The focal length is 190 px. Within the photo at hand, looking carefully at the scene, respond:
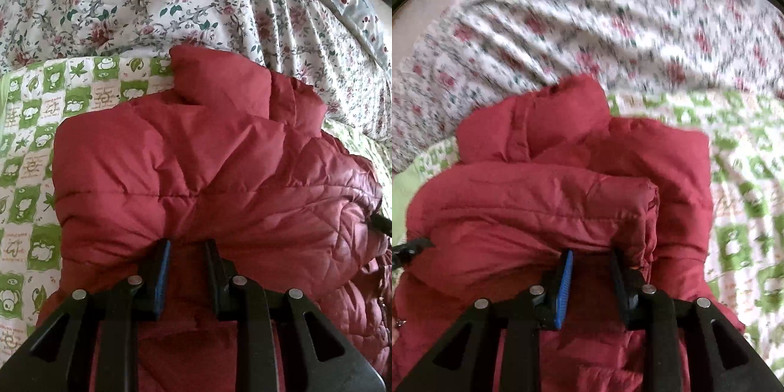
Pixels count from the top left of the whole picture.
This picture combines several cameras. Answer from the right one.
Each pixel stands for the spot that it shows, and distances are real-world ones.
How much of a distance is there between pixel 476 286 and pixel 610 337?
0.351 ft

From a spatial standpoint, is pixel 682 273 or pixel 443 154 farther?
pixel 443 154

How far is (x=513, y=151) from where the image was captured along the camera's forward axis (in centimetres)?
24.4

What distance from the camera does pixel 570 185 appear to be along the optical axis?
4.65 inches

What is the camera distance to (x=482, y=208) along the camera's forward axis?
12.5cm

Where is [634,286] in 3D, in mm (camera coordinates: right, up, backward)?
(22, -41, -76)

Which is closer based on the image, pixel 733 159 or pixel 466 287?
pixel 466 287

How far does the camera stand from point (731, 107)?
0.216 metres

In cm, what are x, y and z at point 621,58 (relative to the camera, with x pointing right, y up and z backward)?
(5.3, 22.4, -23.8)

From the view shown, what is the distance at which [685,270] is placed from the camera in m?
0.101

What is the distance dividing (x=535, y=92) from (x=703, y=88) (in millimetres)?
286

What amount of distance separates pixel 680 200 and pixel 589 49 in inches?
10.83

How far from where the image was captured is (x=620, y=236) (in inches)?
4.18

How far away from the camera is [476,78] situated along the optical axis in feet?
0.807

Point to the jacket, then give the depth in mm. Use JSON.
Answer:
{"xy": [537, 205], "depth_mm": 118}

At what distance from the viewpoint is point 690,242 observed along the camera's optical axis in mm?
108

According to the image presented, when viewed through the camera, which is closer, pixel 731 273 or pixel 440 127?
pixel 731 273

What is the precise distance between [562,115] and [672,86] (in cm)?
21.0
